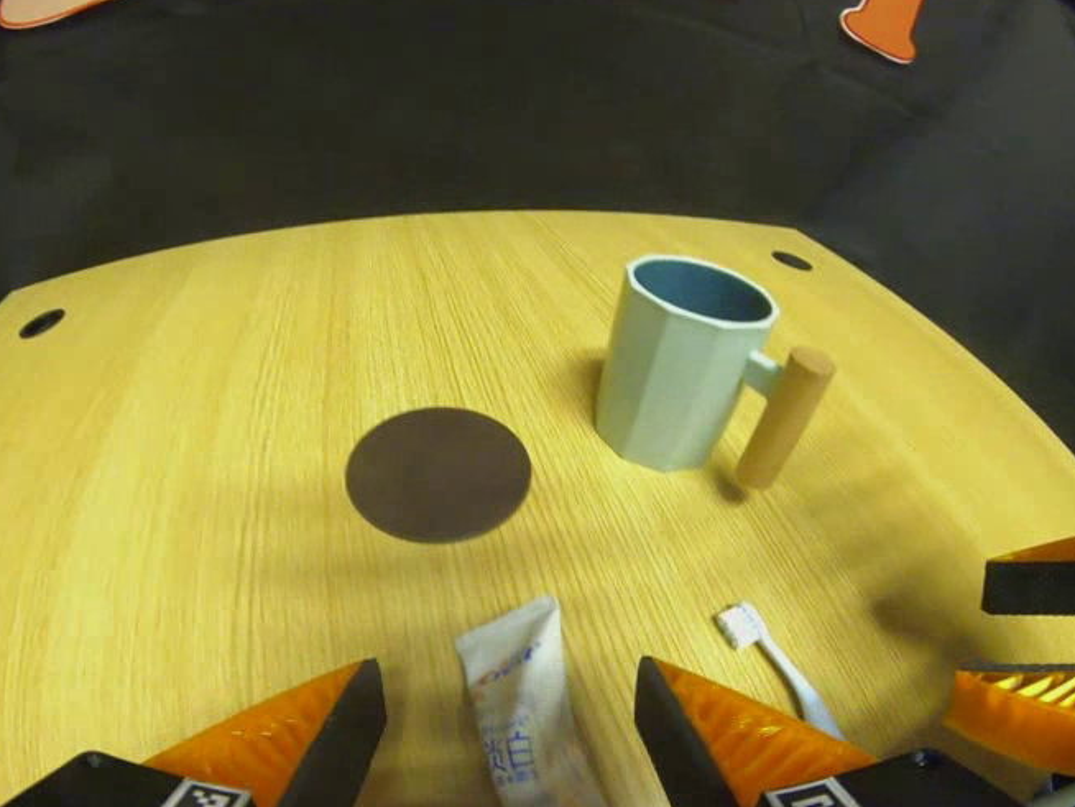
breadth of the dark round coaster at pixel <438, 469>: 10.5 cm.
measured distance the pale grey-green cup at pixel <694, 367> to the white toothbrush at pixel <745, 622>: 14.5 cm.
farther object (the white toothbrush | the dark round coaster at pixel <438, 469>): The dark round coaster.
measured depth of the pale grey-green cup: 24.4 cm.
